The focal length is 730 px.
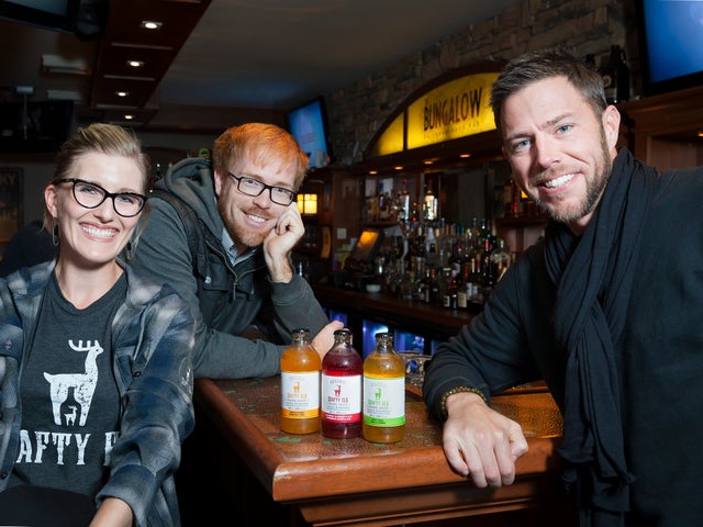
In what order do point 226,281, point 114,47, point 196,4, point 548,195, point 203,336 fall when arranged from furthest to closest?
1. point 114,47
2. point 196,4
3. point 226,281
4. point 203,336
5. point 548,195

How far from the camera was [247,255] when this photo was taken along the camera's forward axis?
7.99ft

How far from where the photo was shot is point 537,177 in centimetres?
160

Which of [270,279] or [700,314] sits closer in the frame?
[700,314]

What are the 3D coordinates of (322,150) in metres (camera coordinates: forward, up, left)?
(7.82, 1.21, 0.31)

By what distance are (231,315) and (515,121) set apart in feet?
4.20

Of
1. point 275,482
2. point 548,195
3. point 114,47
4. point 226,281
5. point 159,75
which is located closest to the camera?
point 275,482

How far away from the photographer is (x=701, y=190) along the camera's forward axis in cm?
139

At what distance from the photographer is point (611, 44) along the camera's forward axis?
393 centimetres

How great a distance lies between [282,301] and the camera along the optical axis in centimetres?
230

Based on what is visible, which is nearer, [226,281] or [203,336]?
[203,336]

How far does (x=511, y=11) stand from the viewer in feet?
15.7

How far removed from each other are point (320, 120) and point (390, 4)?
3.10 metres

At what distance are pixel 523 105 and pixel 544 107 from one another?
45 millimetres

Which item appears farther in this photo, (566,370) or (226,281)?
(226,281)

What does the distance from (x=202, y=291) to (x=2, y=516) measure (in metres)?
0.94

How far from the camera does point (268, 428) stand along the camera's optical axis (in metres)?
1.50

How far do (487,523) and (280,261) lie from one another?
101 cm

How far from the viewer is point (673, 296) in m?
1.35

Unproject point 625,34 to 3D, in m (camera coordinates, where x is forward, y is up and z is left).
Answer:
(3.86, 1.22, -1.45)

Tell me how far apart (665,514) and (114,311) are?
1269 millimetres

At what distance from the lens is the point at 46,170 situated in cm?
979

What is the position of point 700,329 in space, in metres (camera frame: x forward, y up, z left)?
(1.32, -0.12, -0.63)
